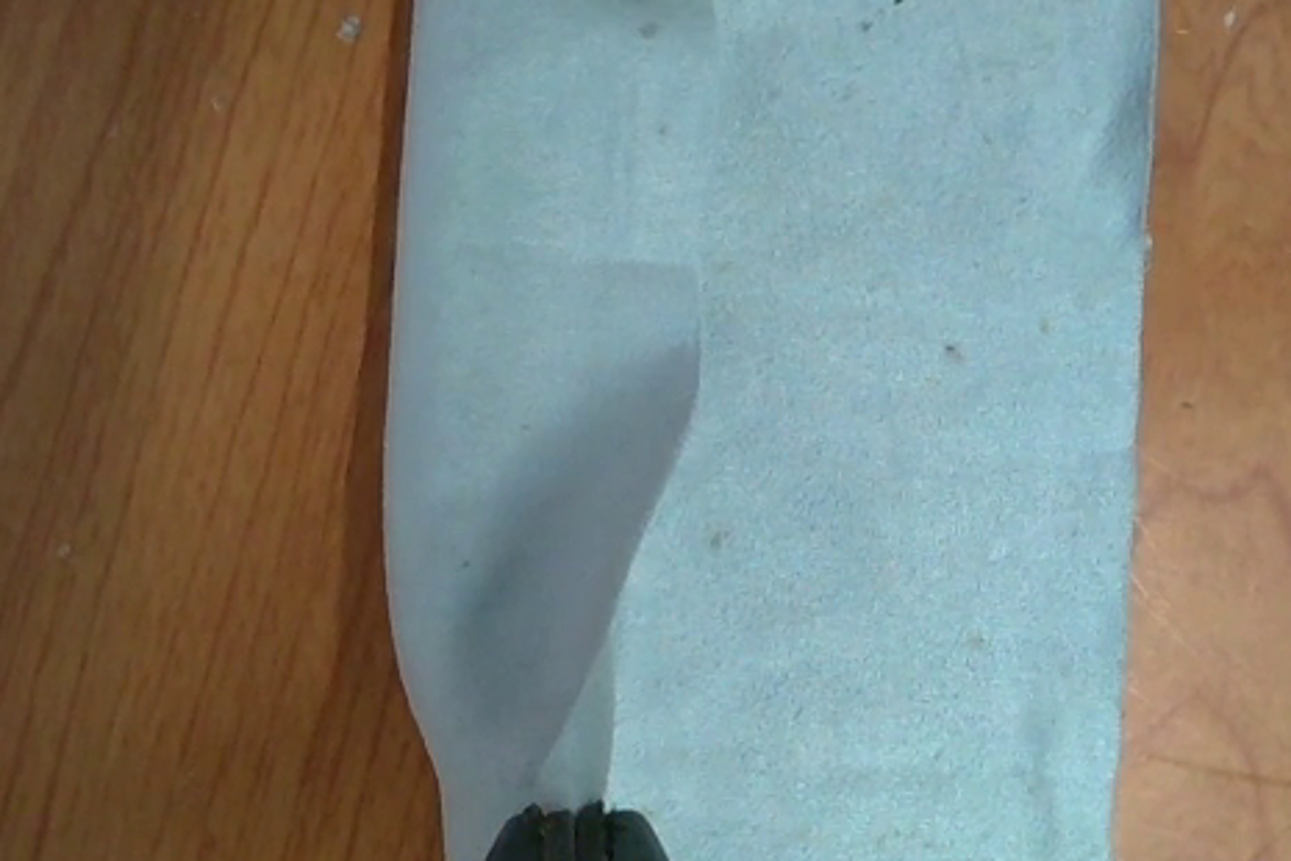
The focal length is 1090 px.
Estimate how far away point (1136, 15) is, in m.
0.136
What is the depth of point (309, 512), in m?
0.134
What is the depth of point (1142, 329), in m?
0.135
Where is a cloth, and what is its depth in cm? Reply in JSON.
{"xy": [767, 395], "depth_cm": 13.4}
